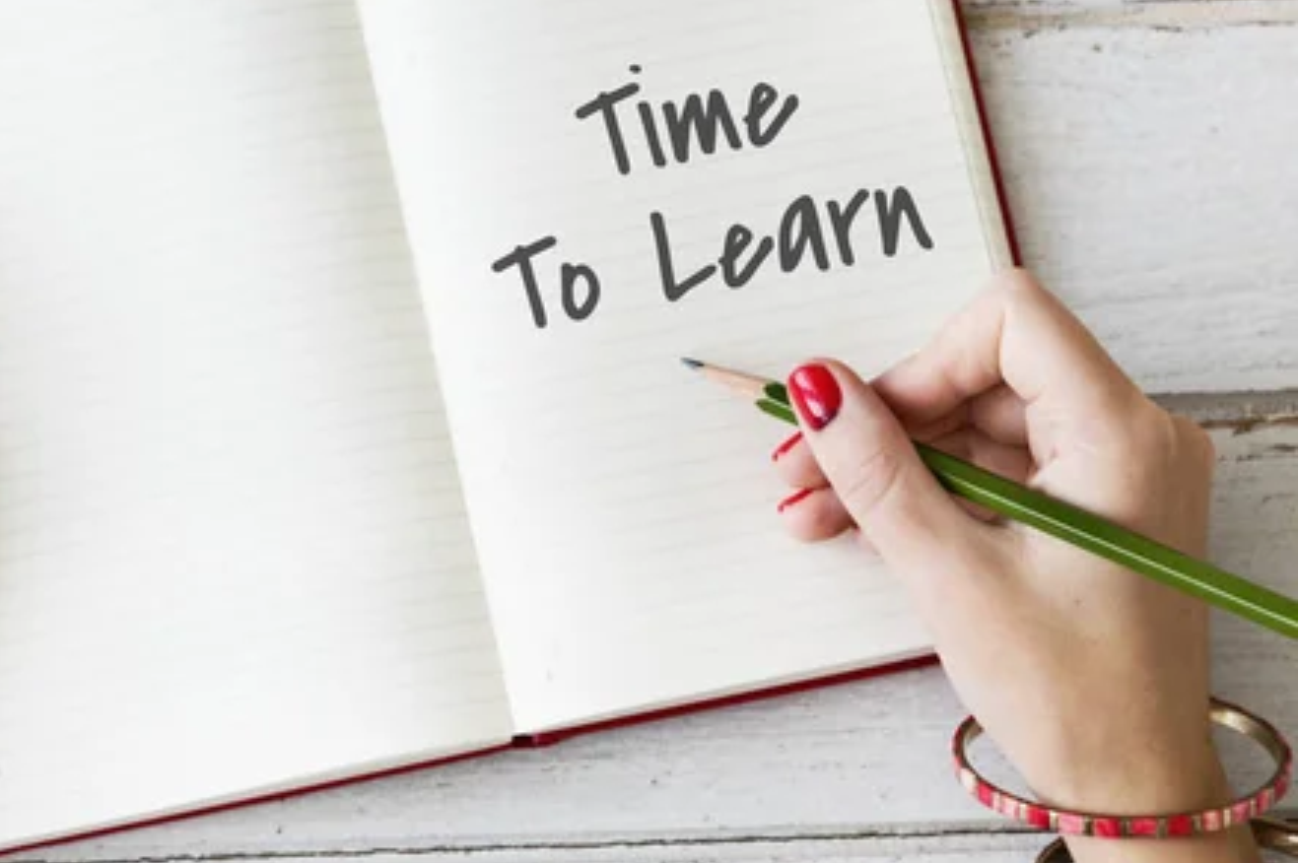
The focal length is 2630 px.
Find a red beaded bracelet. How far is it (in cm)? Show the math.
Location: (1136, 823)
Edge pixels: (974, 796), (1290, 781)
Size in the image = √((1290 - 974)² + (796 - 781)²) = 316 px
True size ≈ 6.7 cm
Depth = focal length · true size / size in the image = 2630 · 6.7 / 316 = 55.8 cm
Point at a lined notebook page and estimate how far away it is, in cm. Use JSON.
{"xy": [146, 347], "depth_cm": 59.6}
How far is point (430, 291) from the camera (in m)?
0.598
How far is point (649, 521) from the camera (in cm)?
59.4
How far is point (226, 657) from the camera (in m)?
0.592
